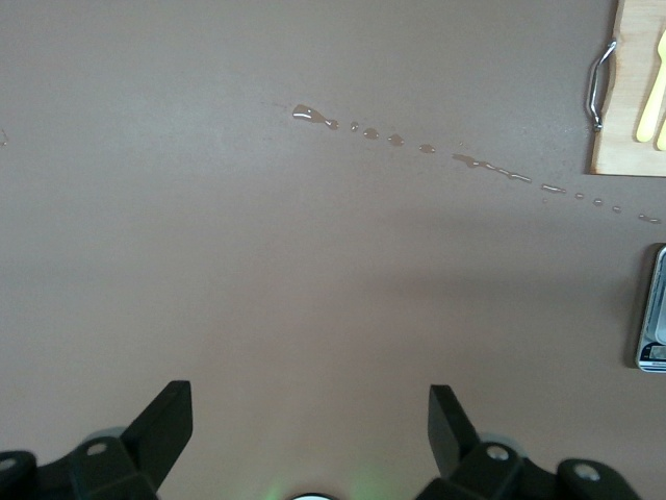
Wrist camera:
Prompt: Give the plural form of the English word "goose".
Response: Geese

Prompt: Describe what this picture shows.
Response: A black two-fingered gripper is above a grey surface with a trail of spilled liquid drops, a light wooden board with yellow utensils at the upper right, and a partly visible clear and grey object at the right edge.

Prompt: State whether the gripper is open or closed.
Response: The gripper is open.

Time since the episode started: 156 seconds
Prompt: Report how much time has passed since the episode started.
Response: 156 seconds have passed since the episode started.

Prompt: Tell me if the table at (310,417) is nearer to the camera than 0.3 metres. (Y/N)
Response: N

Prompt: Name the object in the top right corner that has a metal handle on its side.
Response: It is a light wooden board or tray.

